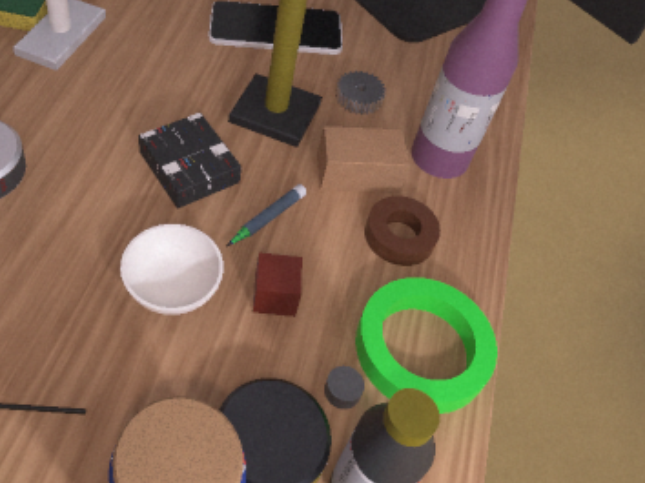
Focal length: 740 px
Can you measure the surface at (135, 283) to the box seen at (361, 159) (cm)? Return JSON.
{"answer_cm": 23.9}
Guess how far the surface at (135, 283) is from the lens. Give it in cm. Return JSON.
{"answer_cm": 61.8}
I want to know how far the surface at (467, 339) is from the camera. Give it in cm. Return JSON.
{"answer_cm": 64.5}
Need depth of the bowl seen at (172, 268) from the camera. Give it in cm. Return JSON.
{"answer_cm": 64.0}
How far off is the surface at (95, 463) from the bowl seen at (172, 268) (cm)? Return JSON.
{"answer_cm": 17.4}
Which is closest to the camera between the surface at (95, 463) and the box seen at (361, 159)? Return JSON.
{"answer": "surface at (95, 463)"}
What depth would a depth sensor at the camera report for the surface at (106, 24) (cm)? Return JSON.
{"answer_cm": 81.4}
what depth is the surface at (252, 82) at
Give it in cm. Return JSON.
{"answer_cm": 77.4}
